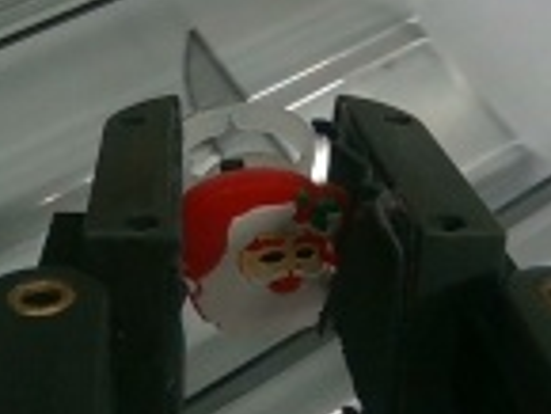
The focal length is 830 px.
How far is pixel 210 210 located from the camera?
0.09m

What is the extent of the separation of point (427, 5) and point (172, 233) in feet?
0.46

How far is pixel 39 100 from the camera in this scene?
0.17 metres

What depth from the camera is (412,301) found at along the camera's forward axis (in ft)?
0.25

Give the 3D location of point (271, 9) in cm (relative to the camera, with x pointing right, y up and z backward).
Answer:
(-0.1, 4.6, -18.9)

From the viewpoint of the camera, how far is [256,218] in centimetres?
8.6

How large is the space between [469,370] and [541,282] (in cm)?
1.0

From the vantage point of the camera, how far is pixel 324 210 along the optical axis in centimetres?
8.9

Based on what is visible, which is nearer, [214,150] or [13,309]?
[13,309]

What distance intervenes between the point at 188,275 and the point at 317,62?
0.11 metres

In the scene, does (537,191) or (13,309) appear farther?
(537,191)

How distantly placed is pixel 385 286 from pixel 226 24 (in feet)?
0.39

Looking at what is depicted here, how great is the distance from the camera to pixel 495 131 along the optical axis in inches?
7.33

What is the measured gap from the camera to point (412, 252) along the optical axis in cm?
7.6

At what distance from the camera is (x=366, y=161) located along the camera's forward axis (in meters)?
0.09

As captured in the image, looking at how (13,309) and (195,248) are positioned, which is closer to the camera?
(13,309)

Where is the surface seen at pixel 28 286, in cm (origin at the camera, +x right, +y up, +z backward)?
(-2.2, -0.7, -7.1)
